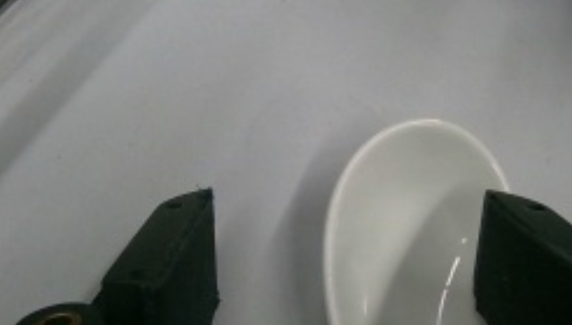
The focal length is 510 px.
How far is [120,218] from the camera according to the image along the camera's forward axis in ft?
0.367

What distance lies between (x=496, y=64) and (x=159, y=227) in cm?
11.5

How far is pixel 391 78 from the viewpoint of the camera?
5.59 inches

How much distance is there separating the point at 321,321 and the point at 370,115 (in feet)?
0.186

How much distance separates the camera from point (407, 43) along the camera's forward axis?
150 mm

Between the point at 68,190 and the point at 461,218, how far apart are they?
0.085m

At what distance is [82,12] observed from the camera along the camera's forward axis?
141mm

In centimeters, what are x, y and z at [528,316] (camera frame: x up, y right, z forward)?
(-2.3, 3.6, 7.3)

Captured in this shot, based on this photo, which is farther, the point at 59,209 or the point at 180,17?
the point at 180,17

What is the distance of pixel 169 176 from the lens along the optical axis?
0.389 ft

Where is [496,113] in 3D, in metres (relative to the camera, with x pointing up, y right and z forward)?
(0.013, 0.058, 0.140)

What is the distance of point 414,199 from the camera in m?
0.102

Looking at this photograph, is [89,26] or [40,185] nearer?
[40,185]

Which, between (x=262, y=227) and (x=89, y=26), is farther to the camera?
(x=89, y=26)

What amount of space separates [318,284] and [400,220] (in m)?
0.022

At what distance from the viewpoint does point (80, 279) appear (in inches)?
4.10

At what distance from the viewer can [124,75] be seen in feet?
0.431

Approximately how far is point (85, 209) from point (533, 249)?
90 millimetres

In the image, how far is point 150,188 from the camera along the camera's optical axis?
0.116 meters

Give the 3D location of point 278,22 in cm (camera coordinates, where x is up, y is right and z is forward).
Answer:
(4.0, -0.2, 14.8)
